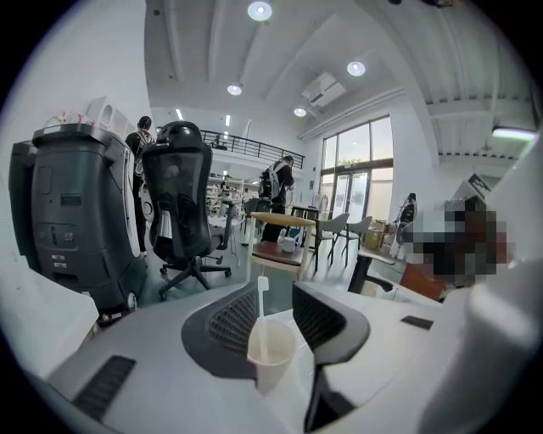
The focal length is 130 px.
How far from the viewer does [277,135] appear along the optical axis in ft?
18.668

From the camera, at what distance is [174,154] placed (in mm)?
522

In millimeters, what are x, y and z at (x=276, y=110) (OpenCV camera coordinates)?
(153, -5261, 5147)

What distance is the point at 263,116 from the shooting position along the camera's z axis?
16.964ft

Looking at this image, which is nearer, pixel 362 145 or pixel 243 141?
pixel 362 145

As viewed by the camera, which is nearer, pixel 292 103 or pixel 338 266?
pixel 338 266

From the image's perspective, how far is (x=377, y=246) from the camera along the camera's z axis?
269.0 centimetres

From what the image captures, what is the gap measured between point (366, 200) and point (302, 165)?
372.2 centimetres

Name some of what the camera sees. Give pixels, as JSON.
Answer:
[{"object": "pale paper cup", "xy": [271, 352]}, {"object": "slim white plastic toothbrush", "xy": [262, 284]}]

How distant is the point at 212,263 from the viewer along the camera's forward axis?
131.8 cm

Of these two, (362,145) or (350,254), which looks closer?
(350,254)

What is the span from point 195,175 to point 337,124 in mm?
6213

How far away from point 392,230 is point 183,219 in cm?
410.3

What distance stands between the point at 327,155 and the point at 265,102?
3.929 m

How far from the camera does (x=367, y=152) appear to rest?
366.9cm

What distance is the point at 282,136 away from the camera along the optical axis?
5.763 meters

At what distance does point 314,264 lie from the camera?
1.669 metres

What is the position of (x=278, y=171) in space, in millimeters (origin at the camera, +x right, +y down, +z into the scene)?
(78, -643, 1689)
